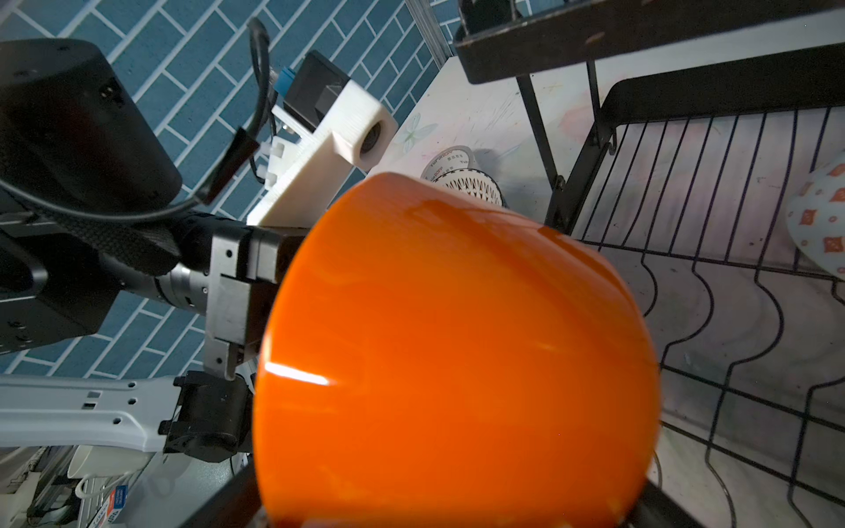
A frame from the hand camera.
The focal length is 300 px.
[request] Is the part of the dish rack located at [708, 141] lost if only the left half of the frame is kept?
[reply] Yes.
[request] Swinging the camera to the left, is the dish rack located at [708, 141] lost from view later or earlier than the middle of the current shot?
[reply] Earlier.
